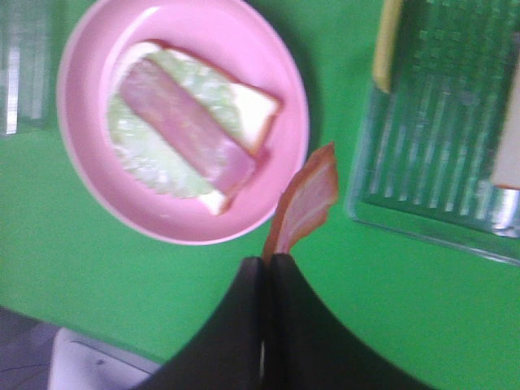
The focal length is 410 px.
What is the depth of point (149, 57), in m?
0.318
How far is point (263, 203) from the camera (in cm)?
32.9
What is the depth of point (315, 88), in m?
0.319
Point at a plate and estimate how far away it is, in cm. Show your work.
Pixel: (223, 32)
Opposite edges: (59, 122), (308, 122)
Apparent size = 308 − 59 = 249 px
True size ≈ 20.8 cm
Distance from the camera = focal length × true size ÷ apparent size = 410 × 20.8 ÷ 249 = 34.2 cm
